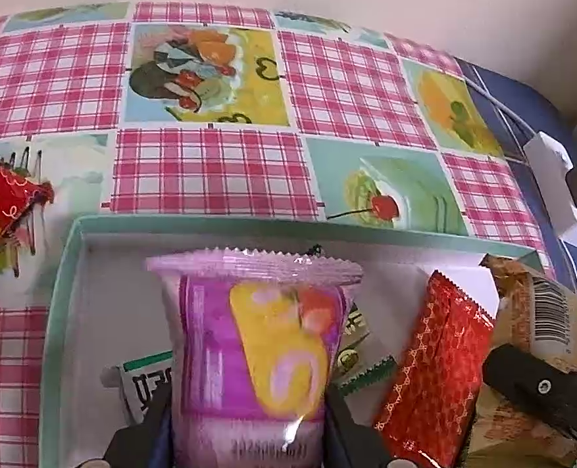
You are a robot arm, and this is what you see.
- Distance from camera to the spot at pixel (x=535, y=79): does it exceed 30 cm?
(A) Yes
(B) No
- (A)
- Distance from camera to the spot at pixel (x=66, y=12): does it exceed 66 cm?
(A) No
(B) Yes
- (A)
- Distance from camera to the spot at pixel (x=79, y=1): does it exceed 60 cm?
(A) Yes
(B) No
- (B)
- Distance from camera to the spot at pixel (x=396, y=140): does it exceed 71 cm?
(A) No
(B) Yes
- (A)
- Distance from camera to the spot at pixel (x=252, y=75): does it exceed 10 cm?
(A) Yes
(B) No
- (A)
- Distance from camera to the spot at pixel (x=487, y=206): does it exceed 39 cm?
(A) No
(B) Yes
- (A)
